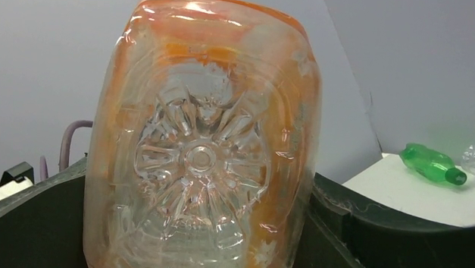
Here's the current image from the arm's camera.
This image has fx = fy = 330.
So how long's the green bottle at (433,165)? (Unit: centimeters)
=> close to 14.3 centimeters
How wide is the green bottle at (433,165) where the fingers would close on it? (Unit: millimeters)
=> Just about 60 millimeters.
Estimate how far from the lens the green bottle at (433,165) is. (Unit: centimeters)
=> The camera is 68.3 centimeters from the green bottle at (433,165).
